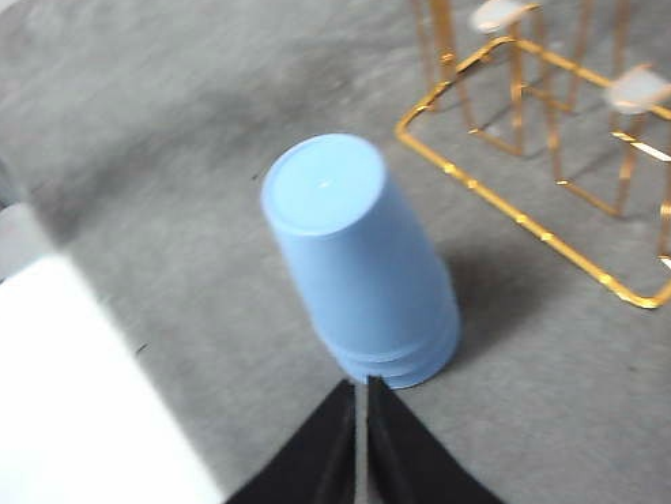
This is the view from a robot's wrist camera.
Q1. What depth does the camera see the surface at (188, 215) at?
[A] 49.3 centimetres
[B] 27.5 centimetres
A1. A

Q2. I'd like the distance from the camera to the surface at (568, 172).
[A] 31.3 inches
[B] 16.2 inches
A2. B

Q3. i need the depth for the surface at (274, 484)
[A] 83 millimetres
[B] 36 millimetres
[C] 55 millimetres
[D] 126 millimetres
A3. A

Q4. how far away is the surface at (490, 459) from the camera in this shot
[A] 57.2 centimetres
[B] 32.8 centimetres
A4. B

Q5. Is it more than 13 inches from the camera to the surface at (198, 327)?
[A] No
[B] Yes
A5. B

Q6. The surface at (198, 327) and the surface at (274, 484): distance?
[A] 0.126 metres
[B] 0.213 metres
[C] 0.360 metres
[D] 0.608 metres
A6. C

